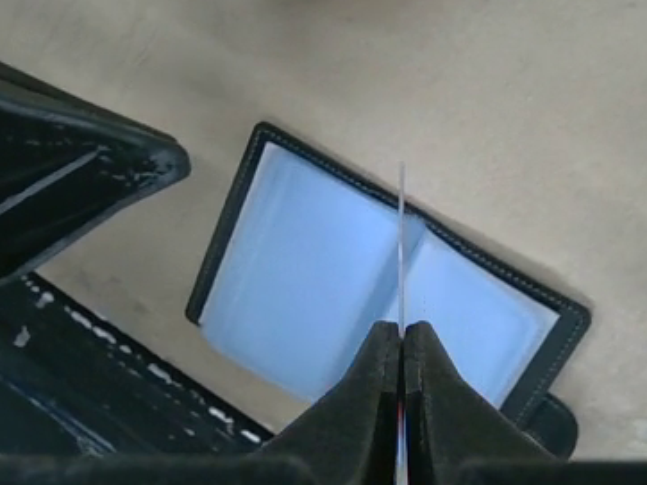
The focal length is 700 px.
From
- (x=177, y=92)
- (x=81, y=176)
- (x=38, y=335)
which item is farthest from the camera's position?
(x=38, y=335)

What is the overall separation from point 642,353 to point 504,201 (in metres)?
0.08

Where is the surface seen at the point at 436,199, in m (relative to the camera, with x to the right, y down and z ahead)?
(0.046, -0.017, 0.280)

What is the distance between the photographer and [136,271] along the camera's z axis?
1.165 ft

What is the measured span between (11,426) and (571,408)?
0.31 meters

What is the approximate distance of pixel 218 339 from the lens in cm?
32.2

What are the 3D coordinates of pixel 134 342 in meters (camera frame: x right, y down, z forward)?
(-0.094, 0.051, 0.367)

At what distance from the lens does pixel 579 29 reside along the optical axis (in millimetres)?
242

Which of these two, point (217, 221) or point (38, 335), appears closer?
point (217, 221)

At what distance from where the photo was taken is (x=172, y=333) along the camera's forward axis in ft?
1.17

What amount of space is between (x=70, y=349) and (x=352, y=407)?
1.043ft

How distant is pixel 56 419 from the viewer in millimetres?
393

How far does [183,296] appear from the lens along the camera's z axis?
0.35 metres

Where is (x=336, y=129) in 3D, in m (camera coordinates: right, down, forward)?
(0.006, -0.046, 0.292)

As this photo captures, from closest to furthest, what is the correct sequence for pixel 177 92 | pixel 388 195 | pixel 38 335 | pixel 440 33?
pixel 440 33 < pixel 388 195 < pixel 177 92 < pixel 38 335

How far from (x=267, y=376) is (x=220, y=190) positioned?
85mm

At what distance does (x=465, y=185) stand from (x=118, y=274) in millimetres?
183

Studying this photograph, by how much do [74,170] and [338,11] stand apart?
0.12 meters

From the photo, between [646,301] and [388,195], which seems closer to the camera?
[646,301]

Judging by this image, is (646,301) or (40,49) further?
(40,49)

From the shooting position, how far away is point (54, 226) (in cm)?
24.4

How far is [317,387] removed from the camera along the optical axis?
30.8 cm

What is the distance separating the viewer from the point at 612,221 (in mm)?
252
